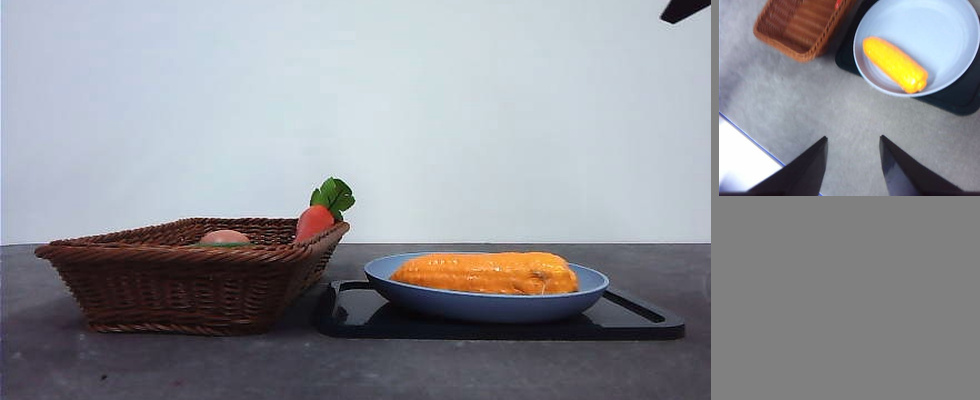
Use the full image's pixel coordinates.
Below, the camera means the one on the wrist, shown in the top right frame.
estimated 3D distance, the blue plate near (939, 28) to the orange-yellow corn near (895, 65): 10.9 centimetres
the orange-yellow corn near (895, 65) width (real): 4.4 centimetres
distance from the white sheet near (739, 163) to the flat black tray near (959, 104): 45.1 centimetres
